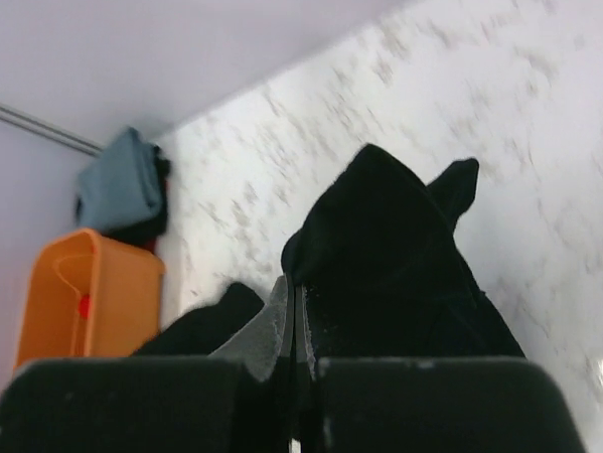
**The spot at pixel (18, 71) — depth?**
75.3 centimetres or so.

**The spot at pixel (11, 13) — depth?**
63.3 centimetres or so.

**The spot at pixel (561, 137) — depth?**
48.1 centimetres or so.

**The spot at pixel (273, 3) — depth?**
65.1 centimetres or so.

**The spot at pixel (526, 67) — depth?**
52.6 centimetres or so.

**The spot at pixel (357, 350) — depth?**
7.9 centimetres or so.

